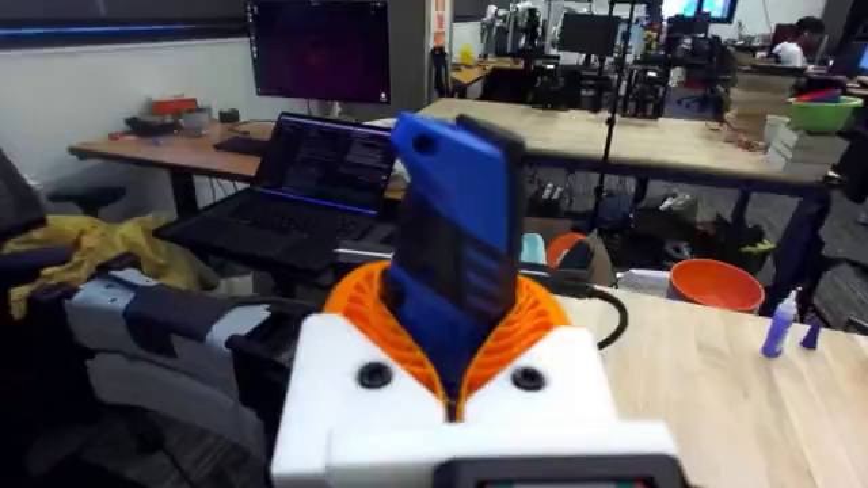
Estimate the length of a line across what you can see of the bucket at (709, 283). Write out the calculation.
Physical span ≈ 16.6 cm
Opposite edges: (670, 275), (763, 293)
Span in the image = √((763 − 670)² + (293 − 275)²) = 95 px
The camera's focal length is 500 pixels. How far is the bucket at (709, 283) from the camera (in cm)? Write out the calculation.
Distance from the camera = focal length × physical span ÷ span in the image = 500 × 16.6 ÷ 95 = 87.4 cm
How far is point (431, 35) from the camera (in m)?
2.814
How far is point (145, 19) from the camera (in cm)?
178.1
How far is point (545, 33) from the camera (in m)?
3.839
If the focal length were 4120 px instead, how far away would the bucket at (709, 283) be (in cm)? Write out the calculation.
Distance from the camera = focal length × physical span ÷ span in the image = 4120 × 16.6 ÷ 95 = 719.9 cm
